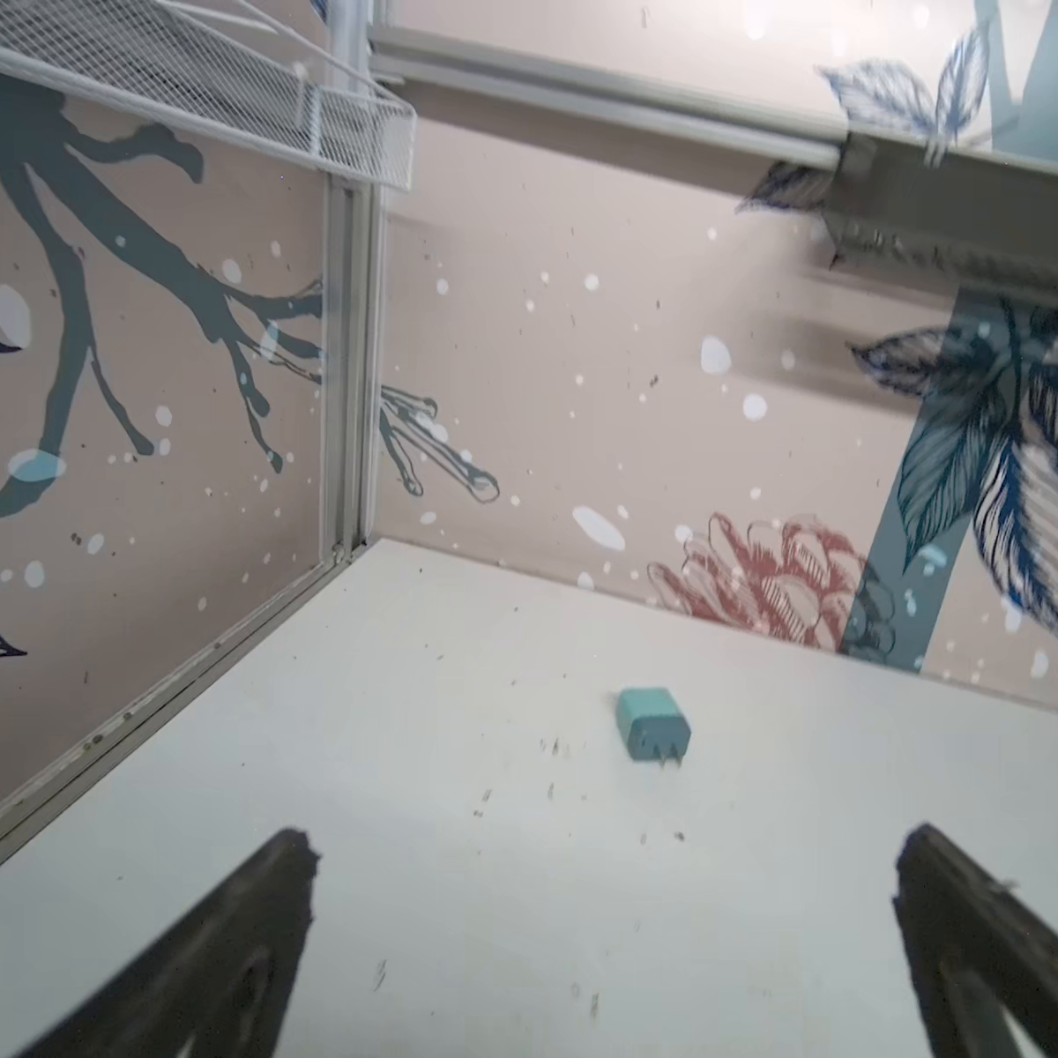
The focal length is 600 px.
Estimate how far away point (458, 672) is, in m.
0.463
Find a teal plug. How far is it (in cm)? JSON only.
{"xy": [655, 733], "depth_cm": 41.2}
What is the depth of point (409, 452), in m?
0.640
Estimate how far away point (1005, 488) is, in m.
0.579
